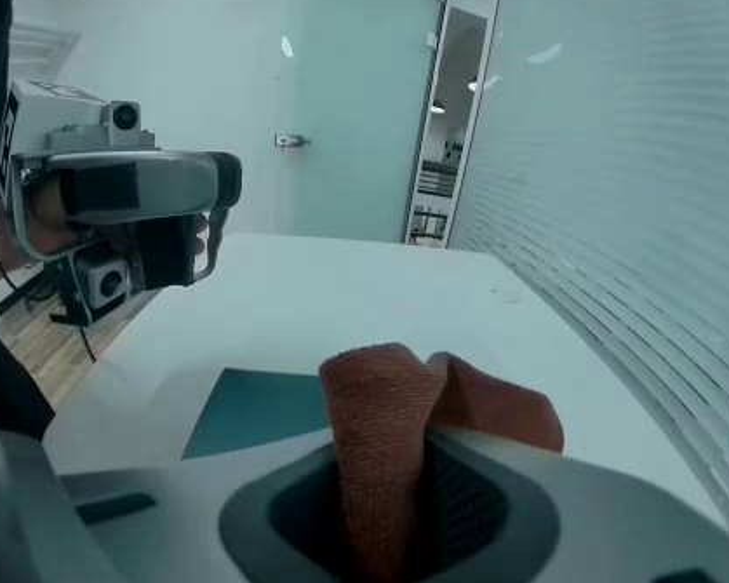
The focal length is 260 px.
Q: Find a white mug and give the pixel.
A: I can't see the white mug here.
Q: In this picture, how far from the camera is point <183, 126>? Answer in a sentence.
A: The depth is 1431 mm.
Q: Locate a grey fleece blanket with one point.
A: I'd need a view that shows the grey fleece blanket, and this one doesn't.
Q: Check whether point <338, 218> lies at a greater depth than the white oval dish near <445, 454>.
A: I can't find the white oval dish in this picture.
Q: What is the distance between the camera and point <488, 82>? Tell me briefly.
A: 625 mm or so.
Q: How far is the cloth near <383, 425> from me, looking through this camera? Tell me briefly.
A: Somewhere near 75 mm.
